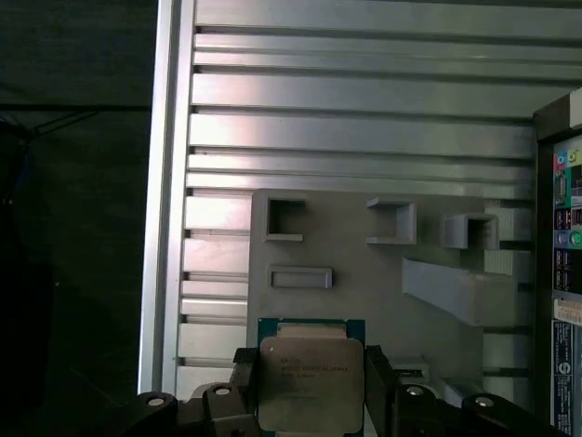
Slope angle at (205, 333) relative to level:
0 degrees
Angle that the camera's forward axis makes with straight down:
3 degrees
